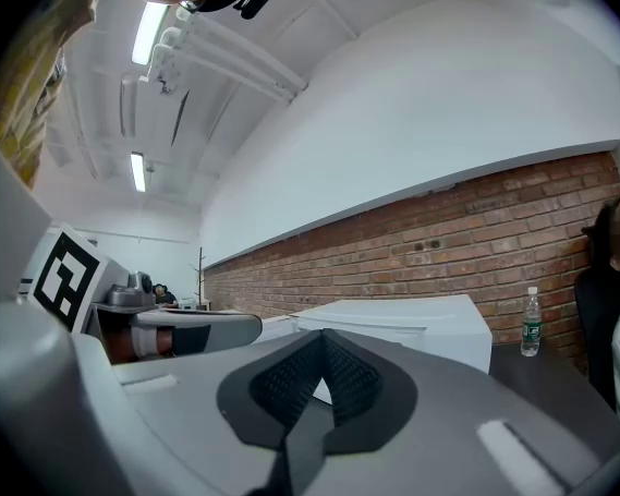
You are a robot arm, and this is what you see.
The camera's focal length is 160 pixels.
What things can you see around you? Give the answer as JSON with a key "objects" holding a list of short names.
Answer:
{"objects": ["black gripper fingers", "clear plastic bottle", "dark table", "white box-like object", "black-and-white marker", "ceiling lights", "white pipes", "wall"]}
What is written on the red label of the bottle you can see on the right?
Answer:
The label on that bottle is green, not red, and its writing is too small to read.
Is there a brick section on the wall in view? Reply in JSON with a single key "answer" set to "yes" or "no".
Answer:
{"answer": "yes"}
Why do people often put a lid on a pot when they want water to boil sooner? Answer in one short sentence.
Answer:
The lid traps heat and steam, so the water warms up faster.
Measure the spot at 469,330 to the point at 413,317, straight line. Measure in inches.
Answer:
approx. 4.6 inches
